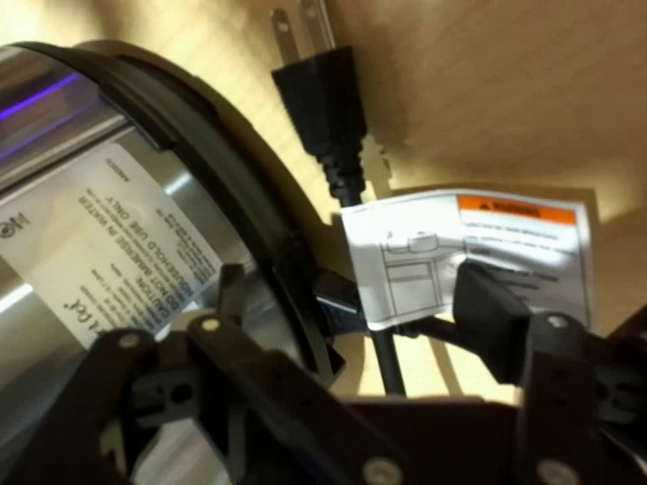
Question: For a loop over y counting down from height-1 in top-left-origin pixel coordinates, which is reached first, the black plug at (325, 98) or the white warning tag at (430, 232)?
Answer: The white warning tag.

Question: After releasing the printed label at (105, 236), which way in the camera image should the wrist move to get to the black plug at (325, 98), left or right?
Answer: Right.

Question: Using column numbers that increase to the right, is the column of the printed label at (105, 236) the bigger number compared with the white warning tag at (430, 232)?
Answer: No.

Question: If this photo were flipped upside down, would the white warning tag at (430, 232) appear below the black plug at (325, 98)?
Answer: No.

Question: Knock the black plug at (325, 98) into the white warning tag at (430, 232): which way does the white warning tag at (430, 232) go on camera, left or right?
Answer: Right.

